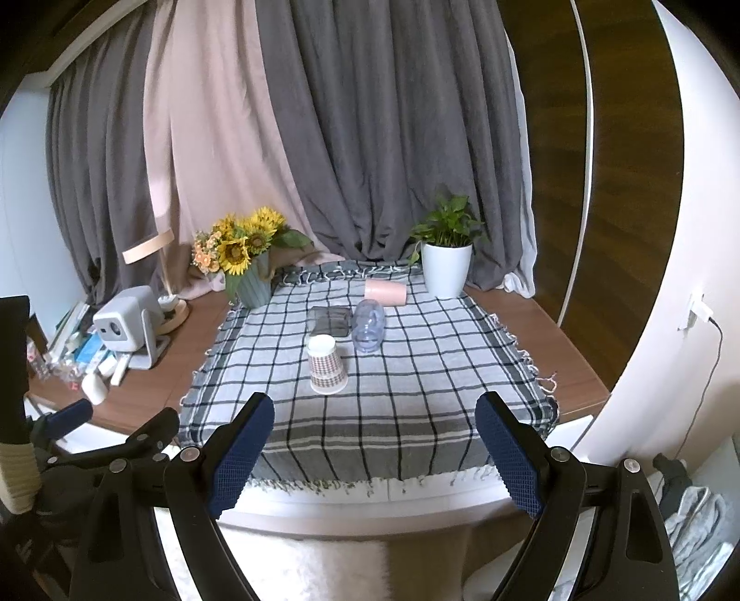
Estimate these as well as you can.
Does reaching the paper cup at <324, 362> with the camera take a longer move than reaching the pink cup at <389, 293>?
no
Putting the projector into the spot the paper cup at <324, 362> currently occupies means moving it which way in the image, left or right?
right
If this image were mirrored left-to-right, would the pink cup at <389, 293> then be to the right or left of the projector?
left
